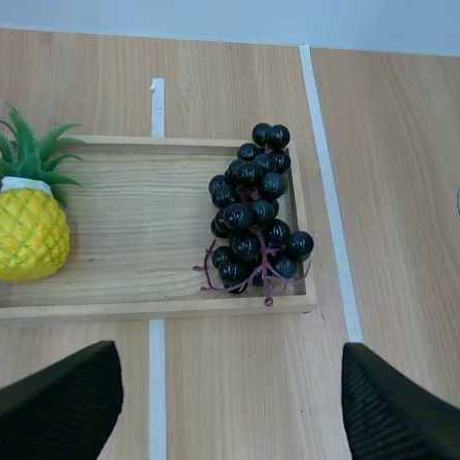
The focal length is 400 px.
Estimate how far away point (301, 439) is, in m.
0.308
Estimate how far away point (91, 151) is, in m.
0.355
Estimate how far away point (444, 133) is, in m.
0.449
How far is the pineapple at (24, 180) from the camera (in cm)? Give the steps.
Real size ≈ 11.5 cm
Edge pixels: (24, 121), (24, 279)
Size in pixels = 279 − 121 = 158 px
Distance from the camera = focal length × real size / size in pixels = 400 × 11.5 / 158 = 29.1 cm
